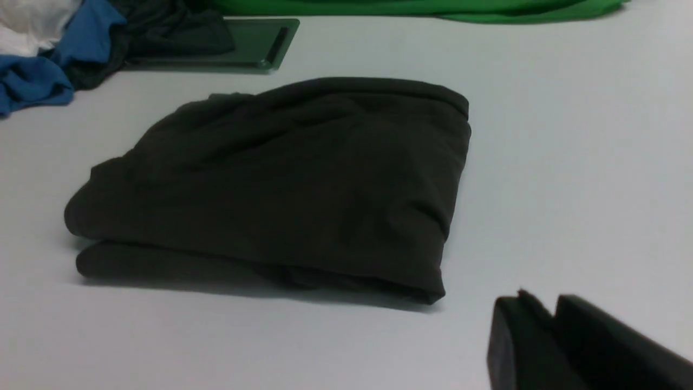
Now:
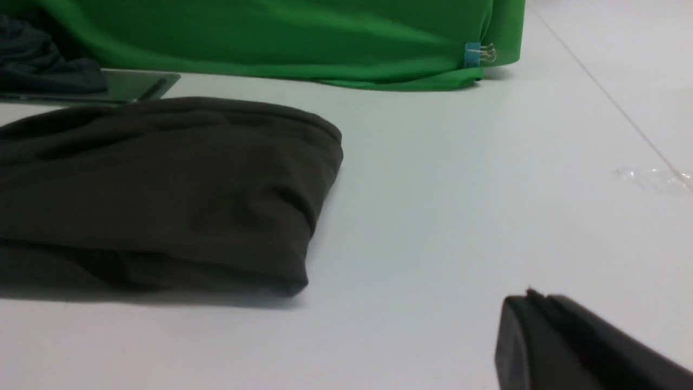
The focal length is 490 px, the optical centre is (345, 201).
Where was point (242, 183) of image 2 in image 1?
[380, 194]
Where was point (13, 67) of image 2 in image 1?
[152, 34]
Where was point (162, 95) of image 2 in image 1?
[286, 51]
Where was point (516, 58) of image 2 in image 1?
out of view
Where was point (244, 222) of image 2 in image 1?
[387, 239]
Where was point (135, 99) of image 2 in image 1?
[263, 60]
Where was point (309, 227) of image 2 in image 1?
[443, 233]
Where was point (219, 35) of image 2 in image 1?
out of view
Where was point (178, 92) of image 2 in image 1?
[300, 46]
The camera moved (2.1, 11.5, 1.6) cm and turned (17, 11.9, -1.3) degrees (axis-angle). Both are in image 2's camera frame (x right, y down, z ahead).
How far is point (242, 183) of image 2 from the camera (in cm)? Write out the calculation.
Same point in image 1: (380, 194)
Lens distortion: small
Corrected for the turn = (380, 194) rotated by (-17, -11.9, 1.3) degrees = (275, 344)
Parallax in y = 344 − 183 = 161 px
Pixels from centre = 344 − 201 = 143 px
Depth = (focal length × move down − pixels from centre × move ahead) / parallax = (490 × 11.5 − 143 × 1.6) / 161 = (5635 − 228.8) / 161 = 5406.2 / 161 = 33.6 cm
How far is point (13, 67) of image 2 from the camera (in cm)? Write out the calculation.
Same point in image 1: (152, 34)
Lens distortion: small
Corrected for the turn = (152, 34) rotated by (-17, -11.9, 1.3) degrees = (40, 171)
Parallax in y = 171 − 67 = 104 px
Pixels from centre = 171 − 201 = -30 px
Depth = (focal length × move down − pixels from centre × move ahead) / parallax = (490 × 11.5 − (-30) × 1.6) / 104 = (5635 − (-48)) / 104 = 5683 / 104 = 54.6 cm
